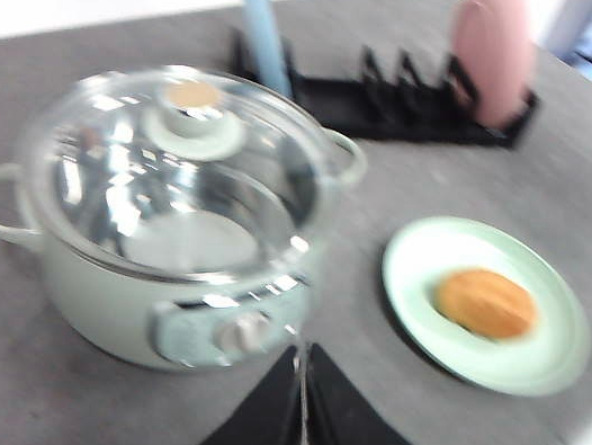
Query: quick q: point (429, 237) farther from cam than point (21, 279)? Write 1 for yes and 0 for no.
Result: 1
Query: For my depth test, please say which of point (141, 67) and point (338, 383) is the farther object.
Result: point (141, 67)
Query: Measure point (21, 279) to point (141, 67), straight line. (Unit: meters) Just the number.
Result: 0.377
Query: What's the camera's distance to point (272, 302)? (Unit: meters) Just the number.
Result: 0.364
Query: Point (155, 17) closer than 2m to the lens? Write 1 for yes and 0 for no.
Result: 1
Query: Find the distance between point (41, 421) and the camera. (Unit: meters) Just the number.
Result: 0.389
Query: Straight-line distance, point (41, 421) to point (338, 383)? (Unit: meters) Just the number.
Result: 0.379
Query: Quick check: how far is point (272, 302) from point (155, 17)? (Unit: meters) Just the number.
Result: 0.638
